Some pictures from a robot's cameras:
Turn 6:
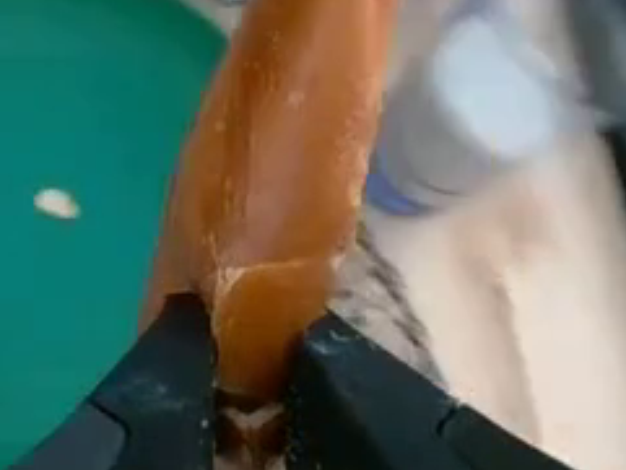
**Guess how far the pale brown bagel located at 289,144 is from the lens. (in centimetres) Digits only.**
9.8

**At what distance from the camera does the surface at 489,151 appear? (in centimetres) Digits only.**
39.5

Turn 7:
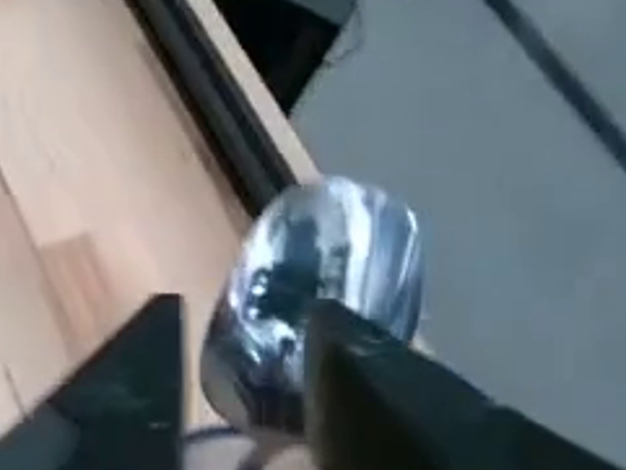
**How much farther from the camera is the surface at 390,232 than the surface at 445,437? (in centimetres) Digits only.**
3.6

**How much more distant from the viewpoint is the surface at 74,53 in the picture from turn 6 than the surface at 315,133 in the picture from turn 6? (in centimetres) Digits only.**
30.1

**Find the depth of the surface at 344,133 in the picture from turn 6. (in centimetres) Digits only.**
9.9

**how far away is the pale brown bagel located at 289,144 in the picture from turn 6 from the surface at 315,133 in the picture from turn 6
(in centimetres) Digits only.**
0.3

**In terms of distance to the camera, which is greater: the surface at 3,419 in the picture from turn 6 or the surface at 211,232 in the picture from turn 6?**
surface at 3,419 in the picture from turn 6

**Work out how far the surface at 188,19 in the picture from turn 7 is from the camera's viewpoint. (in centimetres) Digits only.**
40.5

